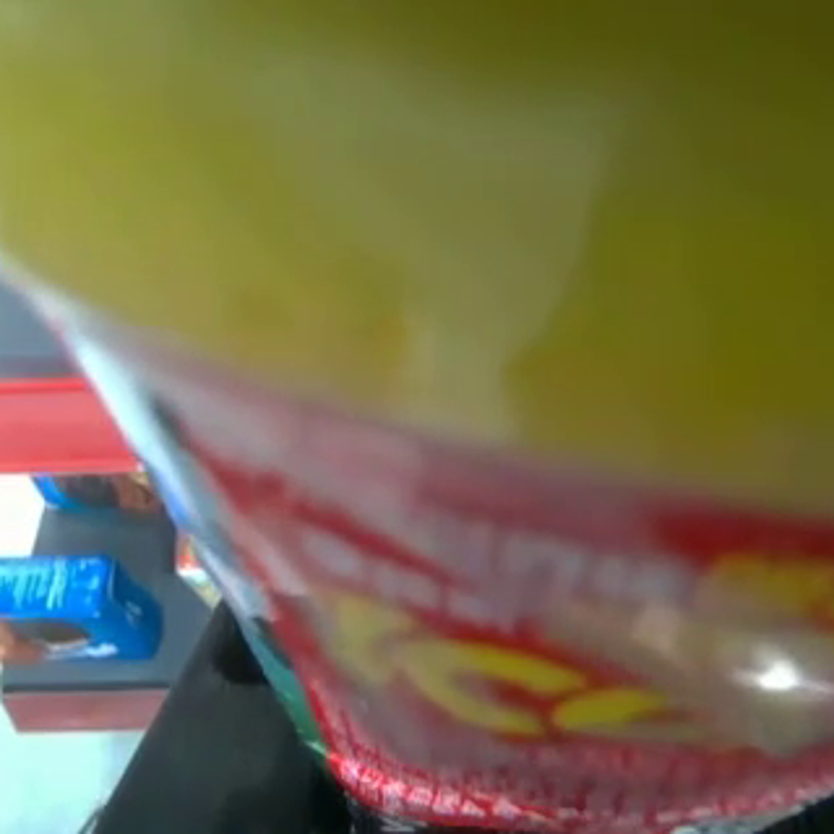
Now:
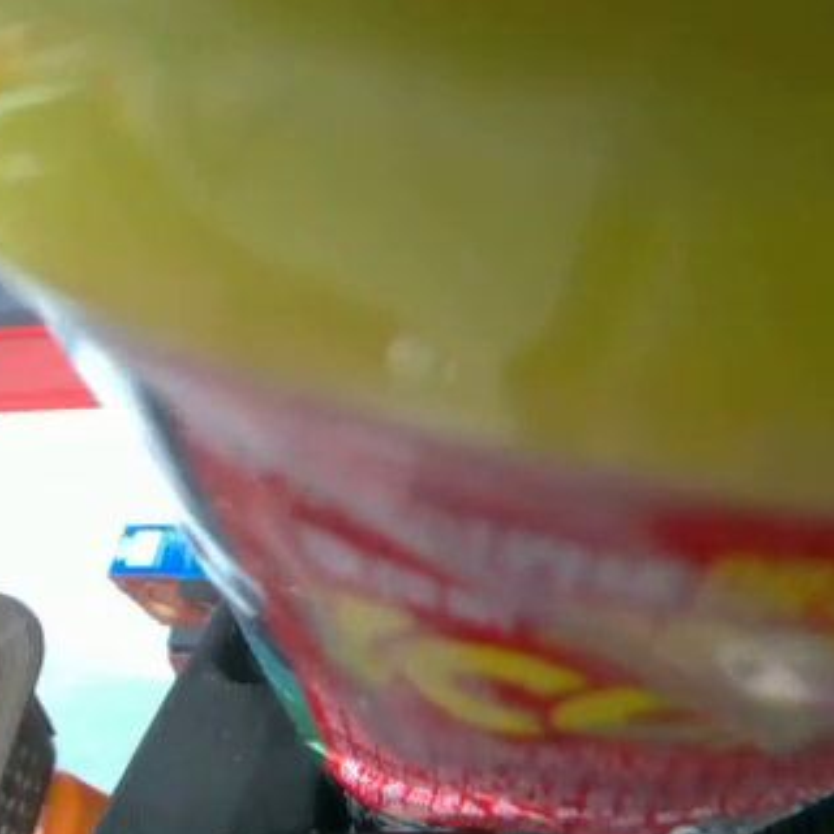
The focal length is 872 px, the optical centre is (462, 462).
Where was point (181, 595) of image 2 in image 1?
[11, 634]
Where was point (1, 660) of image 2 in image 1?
out of view
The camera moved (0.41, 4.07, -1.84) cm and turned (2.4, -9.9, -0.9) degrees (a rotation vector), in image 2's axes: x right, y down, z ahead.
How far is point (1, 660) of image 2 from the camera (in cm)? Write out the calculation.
In image 1: out of view, so can't triangulate
Estimated depth ≈ 35.2 cm
